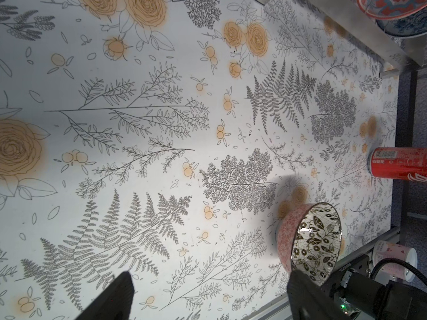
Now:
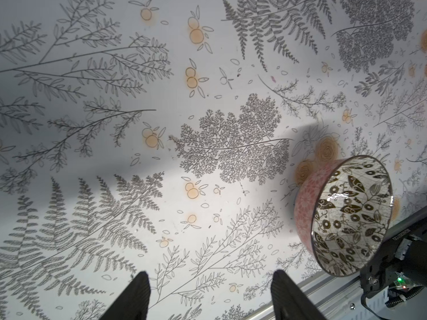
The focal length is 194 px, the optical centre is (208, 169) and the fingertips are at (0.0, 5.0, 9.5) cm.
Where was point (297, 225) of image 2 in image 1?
[279, 248]
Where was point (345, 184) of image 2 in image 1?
[311, 222]
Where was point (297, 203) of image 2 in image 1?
[279, 231]
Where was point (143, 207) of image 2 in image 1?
[173, 221]
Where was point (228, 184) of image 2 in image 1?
[233, 211]
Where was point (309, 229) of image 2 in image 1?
[290, 251]
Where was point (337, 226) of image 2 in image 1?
[304, 253]
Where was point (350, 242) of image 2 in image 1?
[313, 266]
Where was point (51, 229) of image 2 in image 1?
[104, 230]
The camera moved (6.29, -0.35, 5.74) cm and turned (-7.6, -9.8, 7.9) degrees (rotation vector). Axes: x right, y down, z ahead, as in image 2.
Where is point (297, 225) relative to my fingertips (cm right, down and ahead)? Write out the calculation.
Same point in image 1: (279, 248)
Lens distortion: small
With the camera's turn undone = (279, 248) rotated by (7.6, 9.8, -7.9) degrees = (325, 212)
Shift in x = 325 − 297 = 28 px
Pixels from centre = 325 − 208 = 117 px
Depth = (focal length × move right − pixels from centre × move ahead) / shift = (194 × 6.29 − 117 × 5.74) / 28 = (1220.26 − 671.58) / 28 = 548.68 / 28 = 19.6 cm
Right of the camera ≈ 9.0 cm
Down from the camera ≈ 5.3 cm
From the fingertips = (right, down, depth) − fingertips = (9.0, 5.3, 19.6) − (0.0, 5.0, 9.5) = (9.0, 0.3, 10.1) cm
Is that point where the fingertips would close? no
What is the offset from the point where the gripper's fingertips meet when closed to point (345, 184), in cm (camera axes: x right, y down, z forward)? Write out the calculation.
Same point in image 1: (311, 222)
Lens distortion: small
With the camera's turn undone = (311, 222) rotated by (7.6, 9.8, -7.9) degrees = (360, 181)
Shift in x = 360 − 345 = 15 px
Pixels from centre = 360 − 208 = 152 px
Depth = (focal length × move right − pixels from centre × move ahead) / shift = (194 × 6.29 − 152 × 5.74) / 15 = (1220.26 − 872.48) / 15 = 347.78 / 15 = 23.2 cm
Right of the camera = (x − centre x) × depth / focal length = (345 − 208) × 23.2 / 194 = 16.4 cm
Down from the camera = (y − centre y) × depth / focal length = (184 − 169) × 23.2 / 194 = 1.8 cm
From the fingertips = (right, down, depth) − fingertips = (16.4, 1.8, 23.2) − (0.0, 5.0, 9.5) = (16.4, -3.2, 13.7) cm
Is that point where the fingertips would close? no
